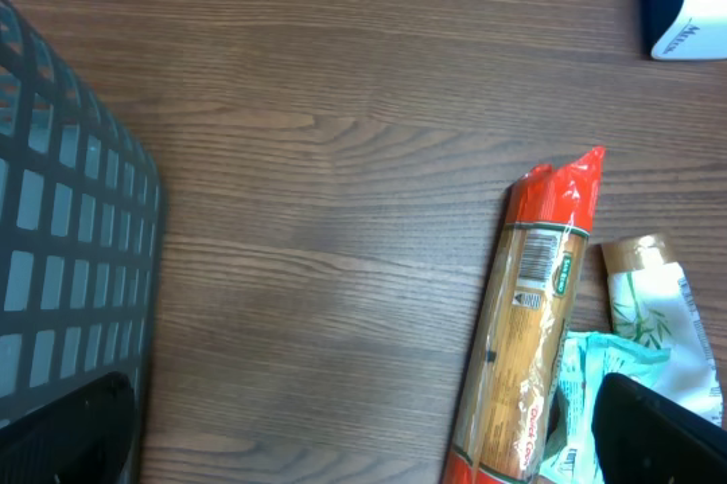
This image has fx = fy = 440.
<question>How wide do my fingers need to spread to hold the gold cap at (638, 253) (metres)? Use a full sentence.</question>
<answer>The width of the gold cap at (638, 253) is 0.025 m.</answer>
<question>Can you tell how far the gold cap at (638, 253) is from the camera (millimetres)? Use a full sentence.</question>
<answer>Relative to the camera, the gold cap at (638, 253) sits at a depth of 339 mm.</answer>
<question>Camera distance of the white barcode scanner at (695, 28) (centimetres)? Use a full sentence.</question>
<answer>Measured from the camera, the white barcode scanner at (695, 28) is 35.3 cm away.</answer>
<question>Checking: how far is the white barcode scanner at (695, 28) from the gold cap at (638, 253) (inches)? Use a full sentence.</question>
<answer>The gold cap at (638, 253) lies at a distance from the white barcode scanner at (695, 28) of about 7.6 in.</answer>
